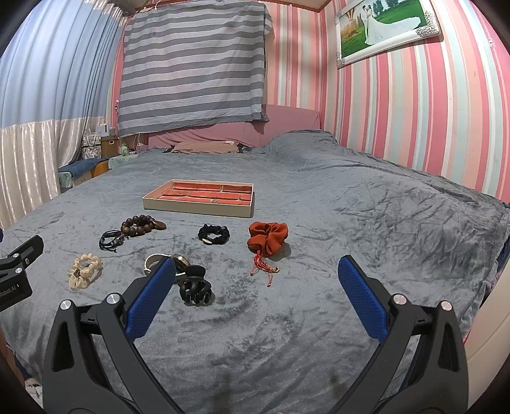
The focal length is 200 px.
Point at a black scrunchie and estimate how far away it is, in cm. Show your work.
Pixel: (214, 234)
Endpoints: (197, 233), (229, 237)
Size in pixels = √((229 - 197)² + (237 - 233)²) = 32 px
Actual size ≈ 6.9 cm
Depth = focal length × actual size / size in pixels = 200 × 6.9 / 32 = 43.1 cm
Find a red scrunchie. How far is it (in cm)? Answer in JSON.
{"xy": [268, 239], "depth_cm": 36.2}
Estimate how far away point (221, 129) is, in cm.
202.6
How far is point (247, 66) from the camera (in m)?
1.787
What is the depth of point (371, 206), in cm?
51.3
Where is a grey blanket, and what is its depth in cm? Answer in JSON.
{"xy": [367, 223], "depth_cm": 46.4}
